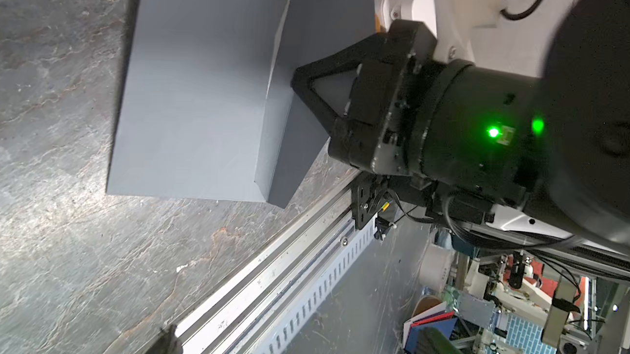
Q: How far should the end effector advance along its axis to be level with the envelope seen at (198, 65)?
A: roughly 15.1 centimetres
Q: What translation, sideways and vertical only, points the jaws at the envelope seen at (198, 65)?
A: 6.4 centimetres left; 4.9 centimetres up
